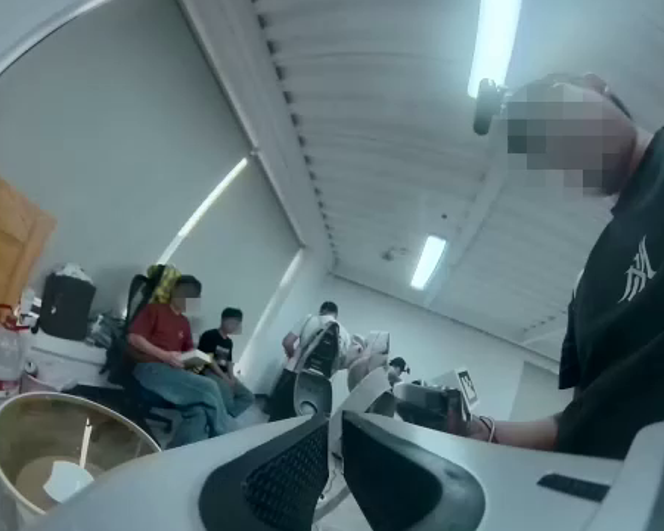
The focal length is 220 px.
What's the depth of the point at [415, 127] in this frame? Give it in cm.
168.0

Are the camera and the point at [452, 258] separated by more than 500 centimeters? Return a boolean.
false

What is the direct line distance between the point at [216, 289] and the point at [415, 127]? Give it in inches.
97.5

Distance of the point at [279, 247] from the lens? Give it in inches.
125.0

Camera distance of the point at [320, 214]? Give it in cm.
338.9

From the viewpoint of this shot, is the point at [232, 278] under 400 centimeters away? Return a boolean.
true

